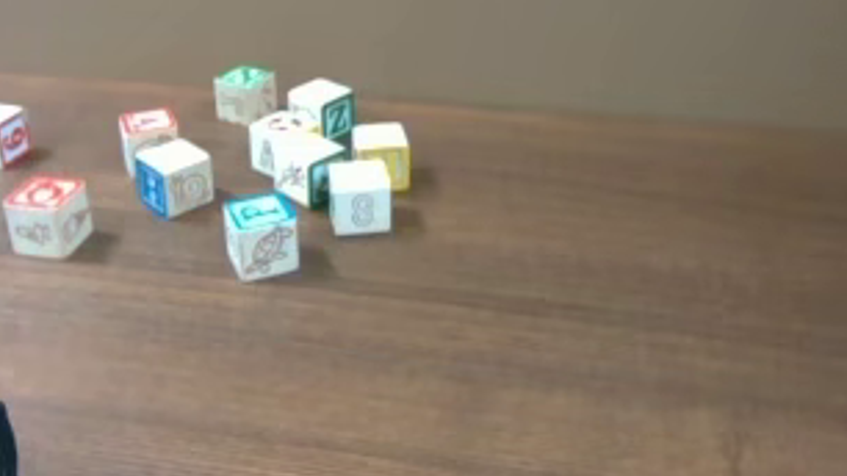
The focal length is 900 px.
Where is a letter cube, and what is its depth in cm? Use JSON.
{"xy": [175, 186], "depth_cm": 48.0}
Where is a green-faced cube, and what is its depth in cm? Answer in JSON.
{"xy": [325, 101], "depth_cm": 55.4}
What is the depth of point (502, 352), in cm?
39.2
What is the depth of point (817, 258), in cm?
46.9
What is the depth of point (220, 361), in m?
0.38
